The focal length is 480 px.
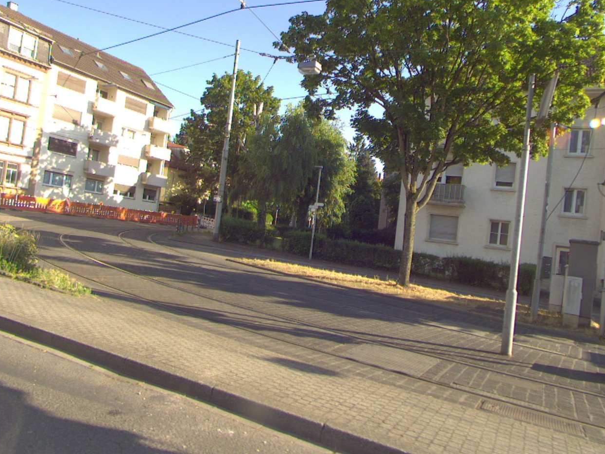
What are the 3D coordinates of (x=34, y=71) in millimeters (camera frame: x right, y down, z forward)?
(-21737, -12170, 38395)

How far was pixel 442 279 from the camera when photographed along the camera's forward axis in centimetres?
2195

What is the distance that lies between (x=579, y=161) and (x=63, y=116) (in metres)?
38.9

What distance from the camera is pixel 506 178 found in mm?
24641

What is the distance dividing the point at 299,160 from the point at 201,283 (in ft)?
58.1

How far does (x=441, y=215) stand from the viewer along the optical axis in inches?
1020

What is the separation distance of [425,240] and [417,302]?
544 inches

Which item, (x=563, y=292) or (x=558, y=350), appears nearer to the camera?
(x=558, y=350)

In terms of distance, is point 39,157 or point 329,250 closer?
point 329,250

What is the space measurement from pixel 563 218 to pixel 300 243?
13.1 m

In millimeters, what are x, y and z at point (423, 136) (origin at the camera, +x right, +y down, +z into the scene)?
(3660, -2643, 14518)

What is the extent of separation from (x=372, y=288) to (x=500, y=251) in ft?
41.9

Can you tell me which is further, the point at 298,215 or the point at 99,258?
the point at 298,215

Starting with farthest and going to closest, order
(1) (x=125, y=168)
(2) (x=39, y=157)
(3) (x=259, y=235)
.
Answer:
(1) (x=125, y=168)
(2) (x=39, y=157)
(3) (x=259, y=235)

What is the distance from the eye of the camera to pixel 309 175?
110 feet

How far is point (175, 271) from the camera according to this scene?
12.9 metres

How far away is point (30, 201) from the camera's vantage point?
33.0 m

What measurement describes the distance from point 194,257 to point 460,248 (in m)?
14.2

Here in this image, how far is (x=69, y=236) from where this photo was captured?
19.6 metres

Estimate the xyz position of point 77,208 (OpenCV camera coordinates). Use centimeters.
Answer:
(-1692, -134, 3603)

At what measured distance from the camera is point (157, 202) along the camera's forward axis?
167ft

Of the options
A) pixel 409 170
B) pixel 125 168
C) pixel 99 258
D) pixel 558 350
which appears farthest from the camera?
pixel 125 168

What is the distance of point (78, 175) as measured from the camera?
42.7m
